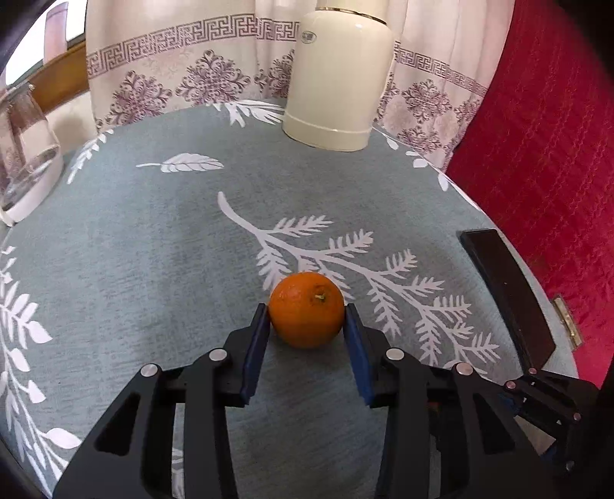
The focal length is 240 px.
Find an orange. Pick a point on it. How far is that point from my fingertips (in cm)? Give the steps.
Where the fingertips would meet: at (304, 313), depth ≈ 13.1 cm
Orange: at (306, 305), depth ≈ 10.4 cm
Forward = object depth - fingertip depth = 10.4 - 13.1 = -2.7 cm
Right of the fingertips ≈ 0.1 cm
Down from the fingertips ≈ -1.1 cm
Distance = √(forward² + right² + down²) = √((-2.7)² + 0.1² + (-1.1)²) = 2.9 cm
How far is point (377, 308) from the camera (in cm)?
14.5
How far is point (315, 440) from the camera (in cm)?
9.2
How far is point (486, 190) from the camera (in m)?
0.728
